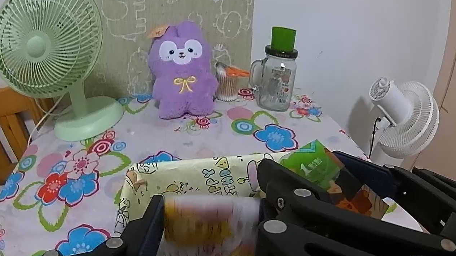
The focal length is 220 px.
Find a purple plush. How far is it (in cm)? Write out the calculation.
Position in the image: (182, 72)
Edge pixels: (151, 74), (211, 66)
Size in the image = sqrt((211 - 151)**2 + (74 - 66)**2) = 61 px
Physical size ~ 12.6 cm
Distance from the camera = focal length * physical size / size in the image = 220 * 12.6 / 61 = 45.4 cm
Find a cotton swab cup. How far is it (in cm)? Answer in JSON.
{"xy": [229, 82], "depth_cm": 49.4}
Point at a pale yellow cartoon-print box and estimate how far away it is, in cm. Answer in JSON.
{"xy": [193, 176], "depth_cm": 20.8}
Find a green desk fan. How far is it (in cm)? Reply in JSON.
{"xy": [52, 53], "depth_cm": 25.7}
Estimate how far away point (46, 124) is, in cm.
44.5
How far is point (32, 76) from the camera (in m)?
0.265
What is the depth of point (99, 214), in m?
0.263
